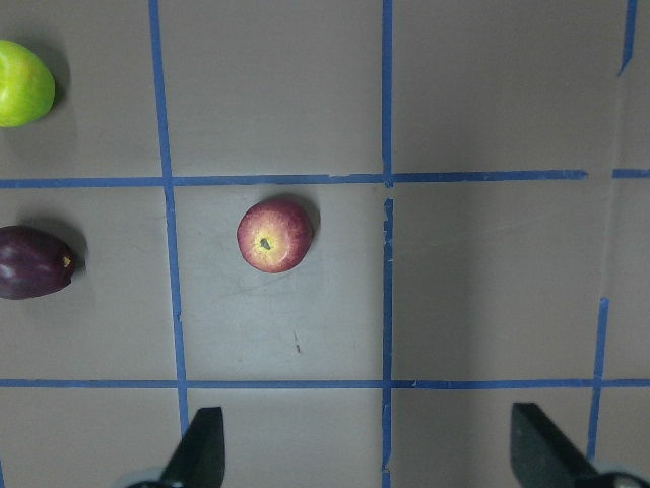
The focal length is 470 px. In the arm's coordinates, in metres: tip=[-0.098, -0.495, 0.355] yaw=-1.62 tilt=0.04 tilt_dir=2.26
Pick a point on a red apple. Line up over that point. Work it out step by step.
Red apple: pixel (274, 231)
Spot straight below the gripper: (350, 252)
Offset right in the picture: about -0.074 m
Offset up in the picture: about 0.032 m
Picture right, in the arm's axes = (cos(yaw), sin(yaw)) = (cos(-1.62), sin(-1.62)) = (-0.049, -0.999)
Picture up, in the arm's axes = (-sin(yaw), cos(yaw)) = (0.999, -0.049)
Move = offset right * picture right + offset up * picture up = -0.074 * (-0.049, -0.999) + 0.032 * (0.999, -0.049) = (0.036, 0.072) m
Goal = tip + move = (-0.098, -0.495) + (0.036, 0.072) = (-0.062, -0.423) m
Length of the move = sqrt(0.036^2 + 0.072^2) = 0.080 m
Lined up to begin with (within 0.02 m)? 0.080 >= 0.02, so no
